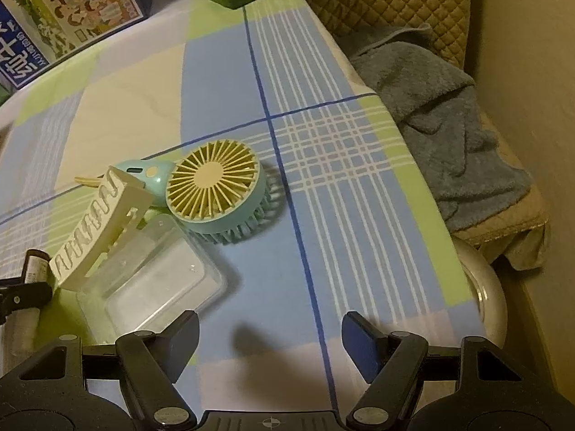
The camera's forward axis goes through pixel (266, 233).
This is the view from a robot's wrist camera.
Q1. Tell me the coordinates of the fan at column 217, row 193 in the camera's frame of reference, where the axes are x forward, y right, z down, in centimeters.
A1. (19.5, -3.1, -2.3)

